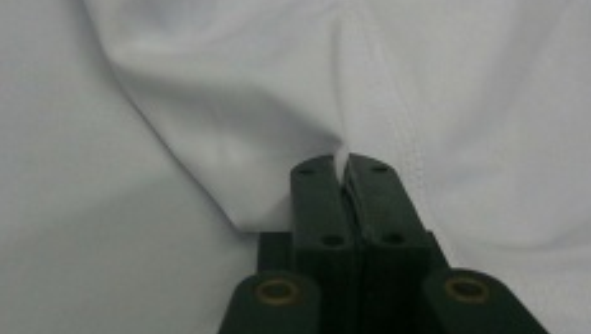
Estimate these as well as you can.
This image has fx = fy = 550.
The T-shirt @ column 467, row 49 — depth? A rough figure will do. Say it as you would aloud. Seven inches.
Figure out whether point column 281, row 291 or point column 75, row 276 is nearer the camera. Point column 281, row 291.
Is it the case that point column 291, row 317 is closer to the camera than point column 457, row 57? Yes.
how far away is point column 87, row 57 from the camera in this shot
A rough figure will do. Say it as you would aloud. Four inches.
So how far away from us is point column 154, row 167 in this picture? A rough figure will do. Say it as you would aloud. Four inches.
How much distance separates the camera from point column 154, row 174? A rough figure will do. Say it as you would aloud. Four inches.
